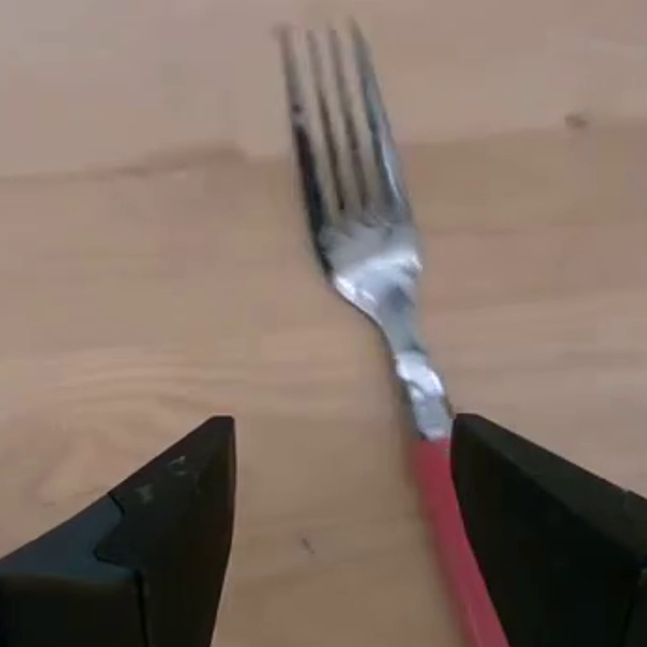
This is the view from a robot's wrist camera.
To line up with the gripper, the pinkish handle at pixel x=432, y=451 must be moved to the left in this image.
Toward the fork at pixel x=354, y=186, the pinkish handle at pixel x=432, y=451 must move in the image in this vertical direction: up.
